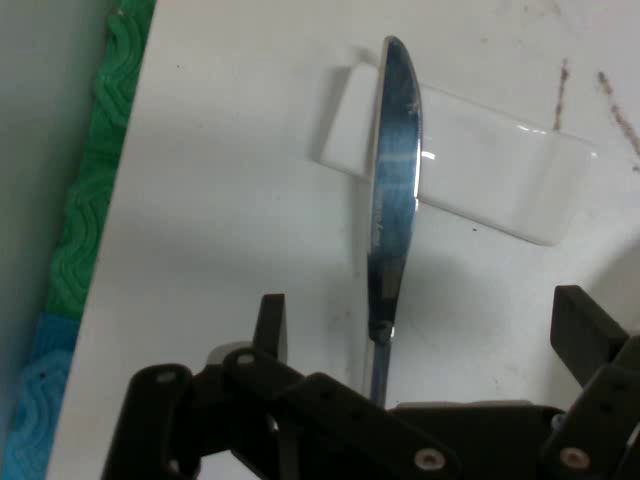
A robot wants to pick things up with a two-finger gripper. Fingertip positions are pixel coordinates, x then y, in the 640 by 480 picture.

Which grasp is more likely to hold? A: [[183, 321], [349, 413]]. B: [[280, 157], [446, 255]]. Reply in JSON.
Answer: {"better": "B", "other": "misses"}

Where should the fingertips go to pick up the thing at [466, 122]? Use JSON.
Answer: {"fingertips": [[280, 142], [461, 250]]}

